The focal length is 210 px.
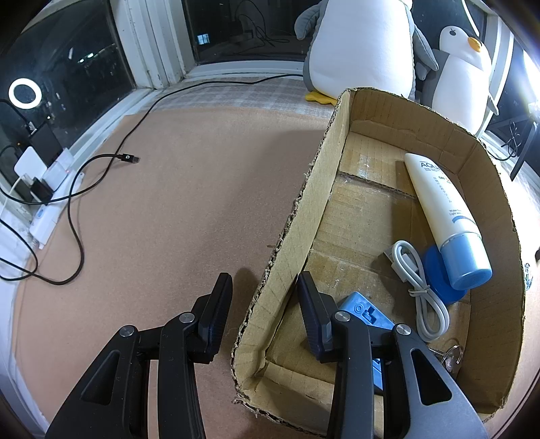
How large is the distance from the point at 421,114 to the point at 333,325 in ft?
0.74

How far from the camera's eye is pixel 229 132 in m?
0.23

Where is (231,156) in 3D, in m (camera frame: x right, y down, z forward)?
(-0.036, -0.070, 0.207)

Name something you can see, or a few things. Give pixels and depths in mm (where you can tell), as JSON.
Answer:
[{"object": "blue block", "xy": [364, 311], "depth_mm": 106}, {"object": "blue disc", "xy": [435, 270], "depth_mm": 104}, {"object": "black cable", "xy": [128, 157]}, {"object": "power strip", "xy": [50, 209]}, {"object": "open cardboard box", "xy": [323, 169]}, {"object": "coiled white cable", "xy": [418, 280]}]

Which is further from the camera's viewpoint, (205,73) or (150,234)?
(205,73)

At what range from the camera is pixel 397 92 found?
20.3cm

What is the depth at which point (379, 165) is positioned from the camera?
179 mm

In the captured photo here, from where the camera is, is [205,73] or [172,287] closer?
[172,287]

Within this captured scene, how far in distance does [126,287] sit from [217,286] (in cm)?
10.3

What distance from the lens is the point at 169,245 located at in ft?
0.52

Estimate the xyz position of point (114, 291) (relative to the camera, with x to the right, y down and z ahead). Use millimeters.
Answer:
(-131, 58, 138)

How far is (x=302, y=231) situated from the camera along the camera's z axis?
108 millimetres

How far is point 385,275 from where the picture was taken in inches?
4.93

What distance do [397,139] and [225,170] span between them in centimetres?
19.7

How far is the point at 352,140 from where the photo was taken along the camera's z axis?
200mm

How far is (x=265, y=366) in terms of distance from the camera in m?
0.10

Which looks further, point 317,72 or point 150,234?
point 317,72

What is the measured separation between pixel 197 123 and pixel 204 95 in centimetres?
11.6
